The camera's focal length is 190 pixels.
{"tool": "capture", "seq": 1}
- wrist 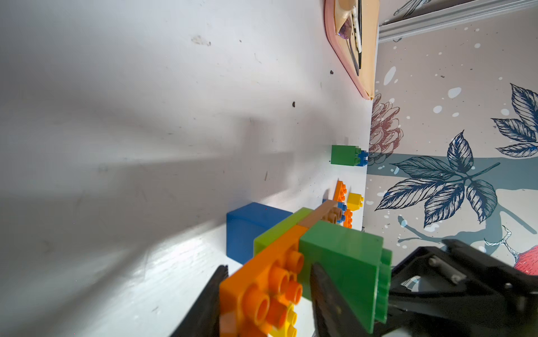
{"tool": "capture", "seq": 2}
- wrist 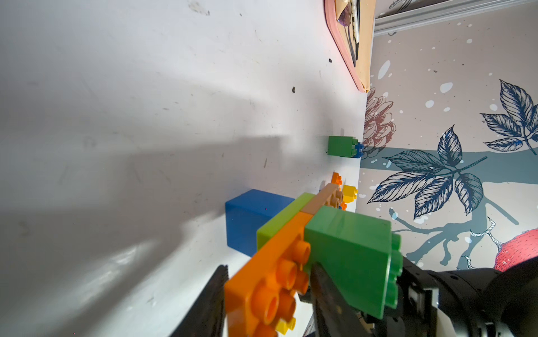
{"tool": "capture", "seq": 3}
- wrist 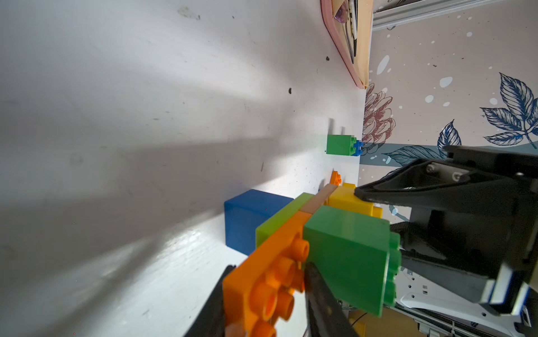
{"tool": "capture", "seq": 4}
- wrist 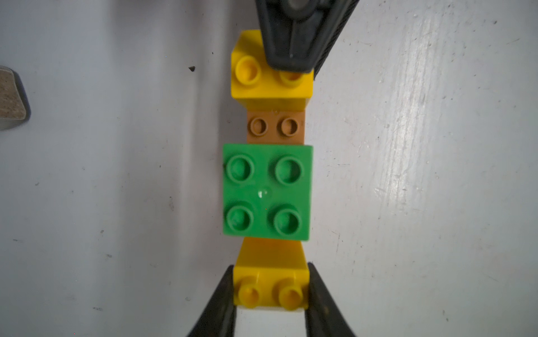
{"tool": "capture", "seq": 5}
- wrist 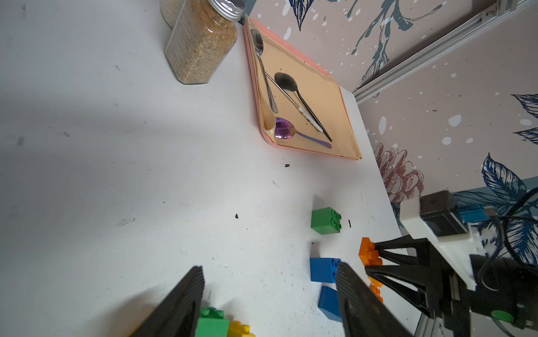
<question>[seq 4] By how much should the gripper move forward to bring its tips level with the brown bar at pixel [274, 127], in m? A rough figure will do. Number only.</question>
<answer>0.02</answer>
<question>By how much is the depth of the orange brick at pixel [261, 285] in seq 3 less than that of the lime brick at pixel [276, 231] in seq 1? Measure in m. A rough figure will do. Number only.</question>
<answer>0.04</answer>
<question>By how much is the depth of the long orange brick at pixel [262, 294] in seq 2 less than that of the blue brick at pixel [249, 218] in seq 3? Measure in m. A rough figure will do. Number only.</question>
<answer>0.06</answer>
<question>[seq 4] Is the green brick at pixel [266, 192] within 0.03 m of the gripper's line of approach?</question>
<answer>no</answer>
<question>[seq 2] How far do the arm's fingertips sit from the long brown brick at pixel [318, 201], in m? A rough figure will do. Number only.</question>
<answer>0.06</answer>
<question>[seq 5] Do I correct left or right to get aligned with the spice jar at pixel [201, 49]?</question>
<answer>left</answer>
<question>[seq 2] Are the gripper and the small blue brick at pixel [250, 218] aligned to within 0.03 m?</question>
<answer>yes</answer>
